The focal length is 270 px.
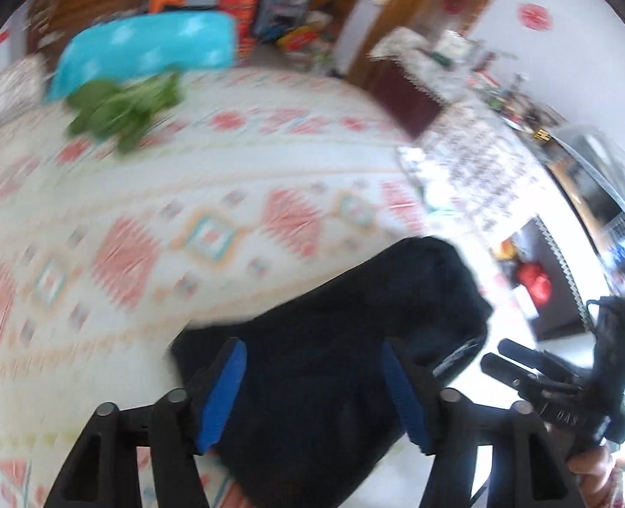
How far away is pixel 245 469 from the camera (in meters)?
0.149

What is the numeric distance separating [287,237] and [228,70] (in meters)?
0.455

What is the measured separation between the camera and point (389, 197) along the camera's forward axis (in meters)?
0.386

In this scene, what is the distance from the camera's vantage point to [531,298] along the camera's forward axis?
1.057 meters

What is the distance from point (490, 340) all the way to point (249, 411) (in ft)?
1.135

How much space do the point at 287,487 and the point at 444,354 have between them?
8.47 inches

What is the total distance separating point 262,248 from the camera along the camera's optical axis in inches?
10.44

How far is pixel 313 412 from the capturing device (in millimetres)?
189

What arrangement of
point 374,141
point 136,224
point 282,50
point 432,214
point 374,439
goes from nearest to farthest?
1. point 374,439
2. point 136,224
3. point 432,214
4. point 374,141
5. point 282,50

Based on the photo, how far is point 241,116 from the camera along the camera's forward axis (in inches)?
14.79

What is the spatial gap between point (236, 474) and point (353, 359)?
14.4 centimetres

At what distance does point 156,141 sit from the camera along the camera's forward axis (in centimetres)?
29.2

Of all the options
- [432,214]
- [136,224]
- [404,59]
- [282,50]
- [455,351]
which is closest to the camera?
[136,224]

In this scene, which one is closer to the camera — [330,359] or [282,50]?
[330,359]

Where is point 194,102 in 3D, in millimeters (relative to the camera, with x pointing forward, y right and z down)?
(361, -196, -257)

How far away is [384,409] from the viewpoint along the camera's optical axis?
204mm

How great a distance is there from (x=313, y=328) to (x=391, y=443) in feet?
0.440

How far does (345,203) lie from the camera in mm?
342

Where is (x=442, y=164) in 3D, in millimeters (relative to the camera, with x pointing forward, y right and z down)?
(736, 408, -289)

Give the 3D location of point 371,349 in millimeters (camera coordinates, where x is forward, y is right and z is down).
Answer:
(234, 55, 90)

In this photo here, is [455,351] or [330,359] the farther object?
[455,351]

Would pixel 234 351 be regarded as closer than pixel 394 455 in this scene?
Yes

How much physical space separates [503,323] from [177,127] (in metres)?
0.594
